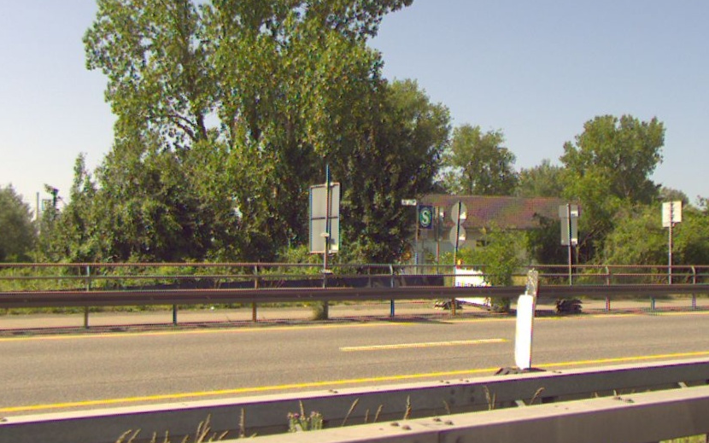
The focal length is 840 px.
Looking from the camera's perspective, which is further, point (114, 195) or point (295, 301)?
point (114, 195)

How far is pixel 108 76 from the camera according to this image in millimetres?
39760

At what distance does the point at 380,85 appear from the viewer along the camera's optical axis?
29.1 m

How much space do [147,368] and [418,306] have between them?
11.6 m

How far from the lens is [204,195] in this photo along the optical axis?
1056 inches

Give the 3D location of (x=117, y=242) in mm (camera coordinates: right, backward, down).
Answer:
(-7723, -26826, 656)

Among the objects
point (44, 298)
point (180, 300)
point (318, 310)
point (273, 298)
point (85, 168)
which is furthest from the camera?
point (85, 168)

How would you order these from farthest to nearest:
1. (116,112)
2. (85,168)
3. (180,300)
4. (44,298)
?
1. (116,112)
2. (85,168)
3. (180,300)
4. (44,298)

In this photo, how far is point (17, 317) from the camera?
56.5ft

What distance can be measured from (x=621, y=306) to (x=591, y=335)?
8.27 m

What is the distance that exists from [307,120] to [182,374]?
16698mm

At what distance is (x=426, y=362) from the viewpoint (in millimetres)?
13207

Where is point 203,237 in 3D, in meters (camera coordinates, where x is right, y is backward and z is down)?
(-5.00, -27.37, 0.50)

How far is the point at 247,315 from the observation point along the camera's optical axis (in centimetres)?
1920

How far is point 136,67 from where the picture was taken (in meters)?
41.4

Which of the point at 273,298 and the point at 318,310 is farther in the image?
the point at 273,298

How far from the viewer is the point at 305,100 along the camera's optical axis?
102ft

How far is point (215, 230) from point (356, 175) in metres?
5.57

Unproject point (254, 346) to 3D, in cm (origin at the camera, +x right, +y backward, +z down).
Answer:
(-176, -1443, 207)

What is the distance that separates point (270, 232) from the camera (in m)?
32.0

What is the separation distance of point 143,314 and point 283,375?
770 centimetres

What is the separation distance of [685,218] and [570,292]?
26.9 feet

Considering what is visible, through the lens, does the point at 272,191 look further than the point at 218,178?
Yes
